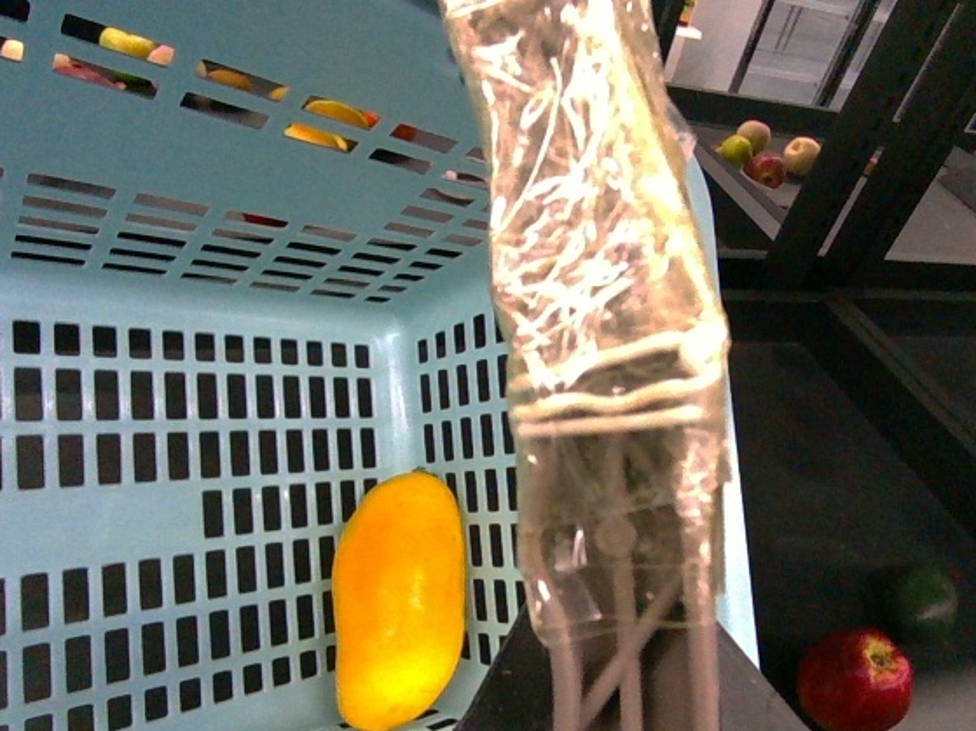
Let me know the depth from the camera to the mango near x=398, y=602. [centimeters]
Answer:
29.6 centimeters.
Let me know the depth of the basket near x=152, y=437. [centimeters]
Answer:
30.2 centimeters.
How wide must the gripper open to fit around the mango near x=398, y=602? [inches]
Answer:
2.4 inches.
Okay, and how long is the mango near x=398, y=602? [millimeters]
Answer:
112 millimeters.
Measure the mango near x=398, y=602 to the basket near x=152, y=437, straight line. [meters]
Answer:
0.132 meters.
